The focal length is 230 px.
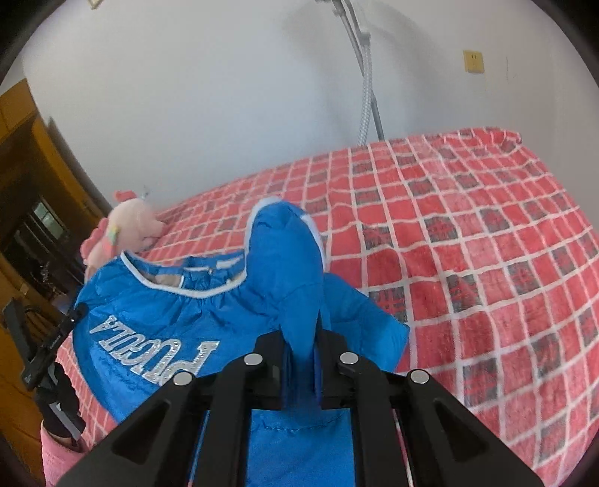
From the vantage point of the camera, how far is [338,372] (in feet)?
0.240

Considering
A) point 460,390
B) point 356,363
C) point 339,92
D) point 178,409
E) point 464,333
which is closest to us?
point 178,409

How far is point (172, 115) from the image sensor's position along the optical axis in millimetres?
918

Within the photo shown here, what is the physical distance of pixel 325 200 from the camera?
399 mm

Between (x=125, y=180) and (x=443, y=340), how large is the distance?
1.841m

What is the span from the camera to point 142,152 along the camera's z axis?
107.7cm

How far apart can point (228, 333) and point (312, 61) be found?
3.377 feet

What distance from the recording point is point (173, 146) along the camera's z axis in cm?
105.6

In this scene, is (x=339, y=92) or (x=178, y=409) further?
(x=339, y=92)

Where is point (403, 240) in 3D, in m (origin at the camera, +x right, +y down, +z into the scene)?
(0.136, -0.019, 0.284)

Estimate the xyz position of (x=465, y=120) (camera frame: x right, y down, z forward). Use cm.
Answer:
(78.8, -64.2, 74.6)

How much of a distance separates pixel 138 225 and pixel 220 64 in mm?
808

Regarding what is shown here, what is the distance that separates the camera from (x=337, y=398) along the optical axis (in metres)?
0.064

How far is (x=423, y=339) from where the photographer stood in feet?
0.645

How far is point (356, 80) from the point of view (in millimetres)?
758

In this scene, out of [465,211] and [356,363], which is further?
[465,211]

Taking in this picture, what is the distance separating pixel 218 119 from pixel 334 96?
1.878 ft

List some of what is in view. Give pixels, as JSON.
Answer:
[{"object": "jacket", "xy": [157, 322]}]
